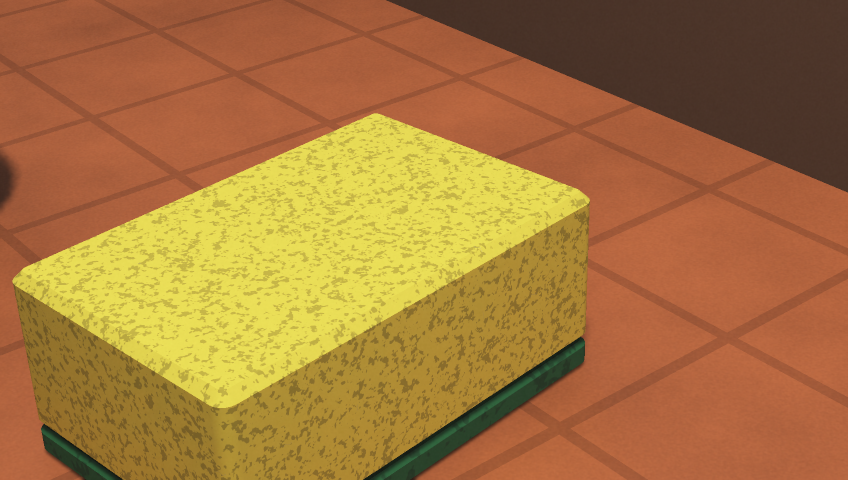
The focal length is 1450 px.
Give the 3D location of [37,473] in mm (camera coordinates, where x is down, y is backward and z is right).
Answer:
(44, -276, -74)

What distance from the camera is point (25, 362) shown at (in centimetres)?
30.9

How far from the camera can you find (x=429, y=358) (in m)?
0.261

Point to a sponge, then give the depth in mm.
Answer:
[310,315], 246 mm

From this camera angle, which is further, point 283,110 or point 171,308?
point 283,110

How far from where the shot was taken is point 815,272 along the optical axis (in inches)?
13.11

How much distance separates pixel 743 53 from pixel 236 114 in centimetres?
29.1

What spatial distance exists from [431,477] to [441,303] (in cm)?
3.6

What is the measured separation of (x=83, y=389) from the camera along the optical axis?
25.8 centimetres

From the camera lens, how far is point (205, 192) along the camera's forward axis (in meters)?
0.288

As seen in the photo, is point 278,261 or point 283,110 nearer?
point 278,261

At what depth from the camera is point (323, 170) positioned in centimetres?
29.5

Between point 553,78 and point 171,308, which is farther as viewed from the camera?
point 553,78

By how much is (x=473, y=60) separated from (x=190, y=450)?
0.237 m

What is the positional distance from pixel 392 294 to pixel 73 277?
58mm

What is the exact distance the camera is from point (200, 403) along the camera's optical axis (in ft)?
0.753

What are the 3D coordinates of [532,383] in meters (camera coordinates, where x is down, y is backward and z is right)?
(0.029, -0.290, 0.022)

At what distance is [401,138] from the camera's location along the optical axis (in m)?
0.307
